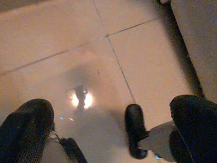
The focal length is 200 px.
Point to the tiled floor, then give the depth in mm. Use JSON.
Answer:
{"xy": [85, 43], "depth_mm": 653}

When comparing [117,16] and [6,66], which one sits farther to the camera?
[117,16]

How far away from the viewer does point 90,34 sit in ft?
2.170

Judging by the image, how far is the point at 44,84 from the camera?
0.604 metres

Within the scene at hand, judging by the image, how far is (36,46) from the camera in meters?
0.602

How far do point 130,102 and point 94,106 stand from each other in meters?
0.133

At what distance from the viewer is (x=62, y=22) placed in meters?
0.629

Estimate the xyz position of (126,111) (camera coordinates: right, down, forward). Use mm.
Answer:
(63, 106, 689)

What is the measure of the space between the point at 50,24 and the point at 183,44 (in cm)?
50.7

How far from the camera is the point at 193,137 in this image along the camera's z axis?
0.293 feet

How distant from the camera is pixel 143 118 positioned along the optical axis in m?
0.704

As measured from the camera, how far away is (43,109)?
89 mm

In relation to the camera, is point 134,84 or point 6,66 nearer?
point 6,66

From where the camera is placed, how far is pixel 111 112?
0.671 metres

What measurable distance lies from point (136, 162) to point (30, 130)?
2.220 ft

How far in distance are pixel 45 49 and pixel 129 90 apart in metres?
0.318

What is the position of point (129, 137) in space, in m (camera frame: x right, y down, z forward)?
(0.073, 0.199, 0.681)
